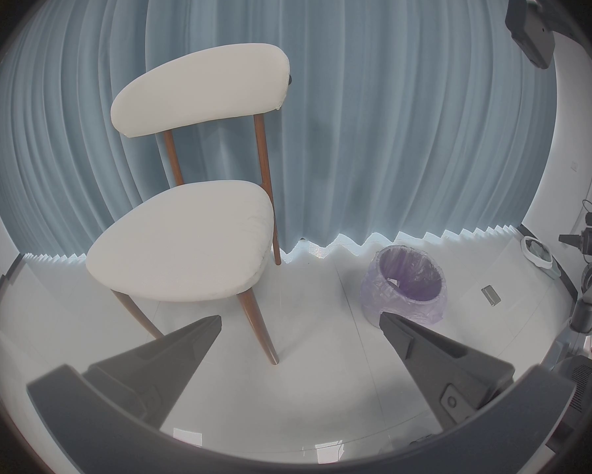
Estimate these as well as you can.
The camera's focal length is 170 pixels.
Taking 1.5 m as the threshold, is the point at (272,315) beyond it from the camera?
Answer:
No
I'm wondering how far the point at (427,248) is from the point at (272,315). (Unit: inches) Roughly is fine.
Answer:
~37 in
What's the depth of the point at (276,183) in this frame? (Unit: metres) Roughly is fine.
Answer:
~0.59 m
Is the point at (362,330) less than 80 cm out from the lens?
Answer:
Yes
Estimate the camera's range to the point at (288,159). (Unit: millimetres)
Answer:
~552 mm
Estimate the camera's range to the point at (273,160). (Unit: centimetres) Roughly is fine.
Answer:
~54 cm
